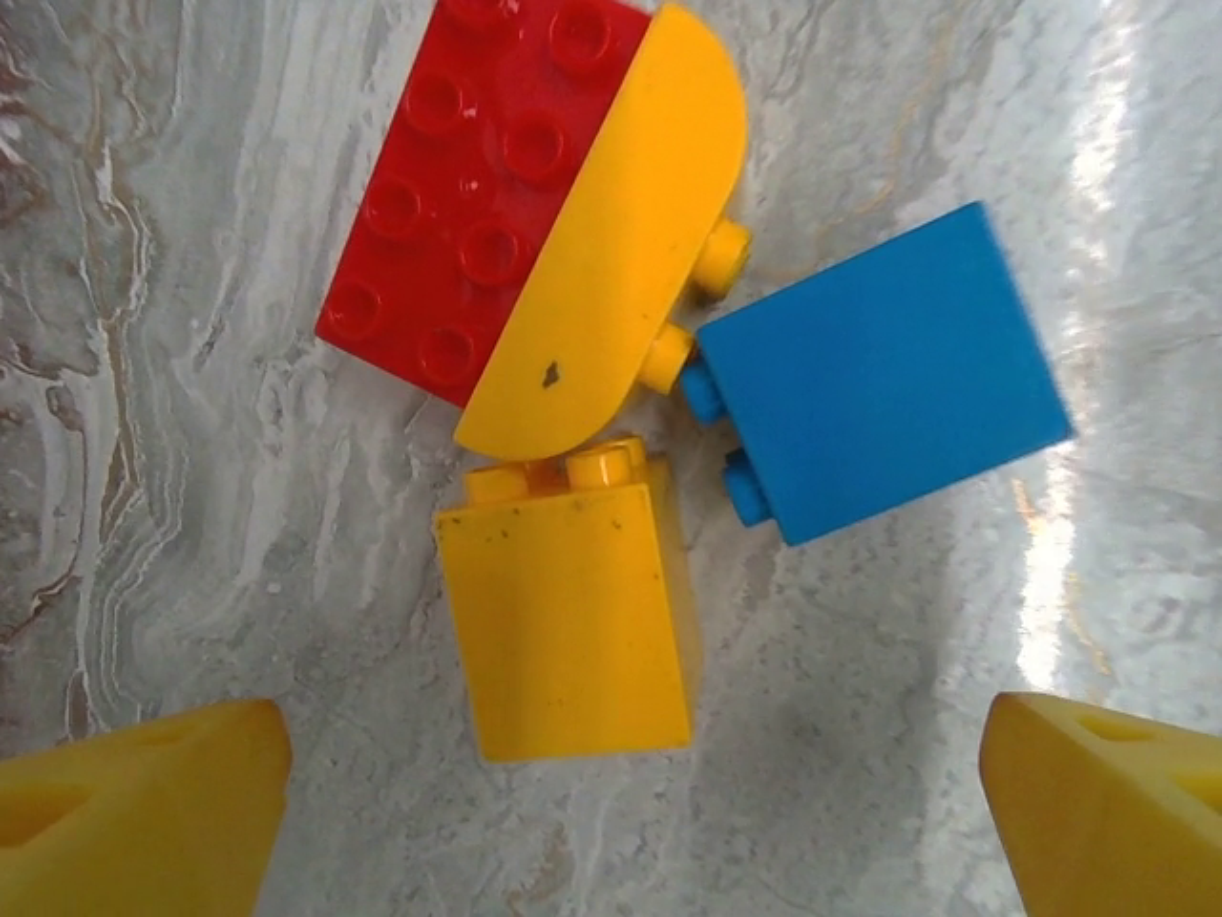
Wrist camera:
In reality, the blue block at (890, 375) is four centimetres wide.
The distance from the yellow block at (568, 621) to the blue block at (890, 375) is five centimetres.
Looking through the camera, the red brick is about eleven centimetres away.
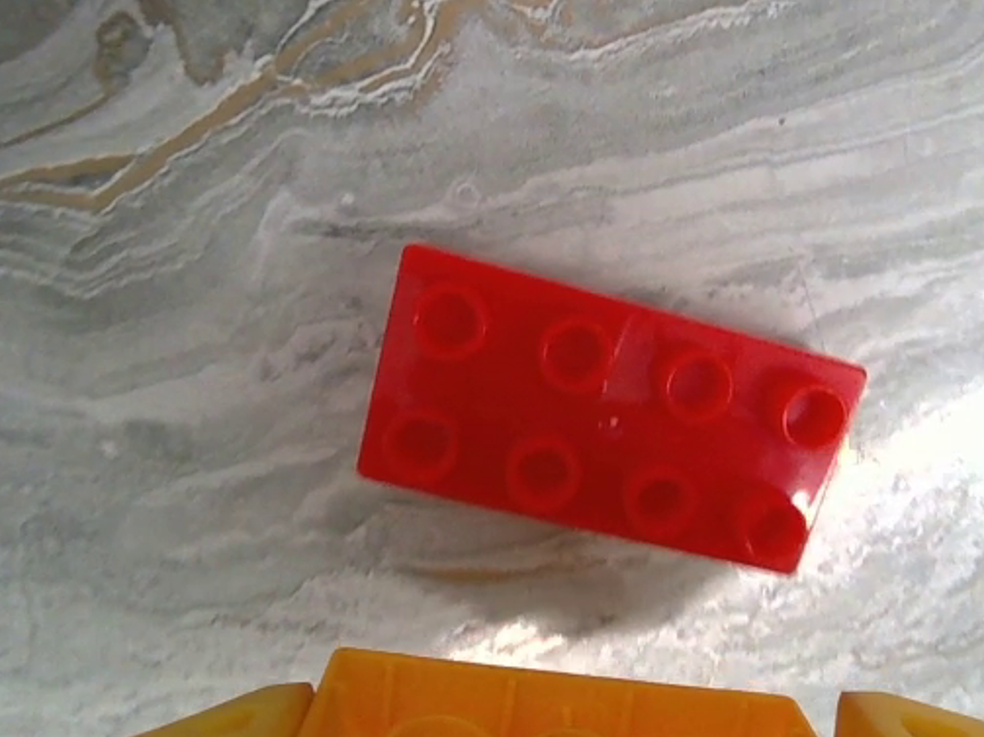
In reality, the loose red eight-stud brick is three centimetres wide.
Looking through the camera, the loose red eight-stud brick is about ten centimetres away.
